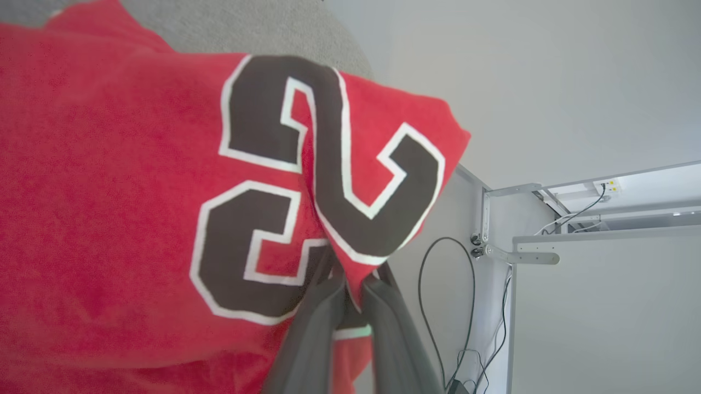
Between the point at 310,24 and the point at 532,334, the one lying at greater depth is the point at 532,334.
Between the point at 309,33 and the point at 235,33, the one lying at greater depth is the point at 309,33.
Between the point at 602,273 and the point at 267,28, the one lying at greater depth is the point at 602,273.
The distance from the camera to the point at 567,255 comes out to 83.4 cm.
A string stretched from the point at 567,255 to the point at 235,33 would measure 104.0 cm.
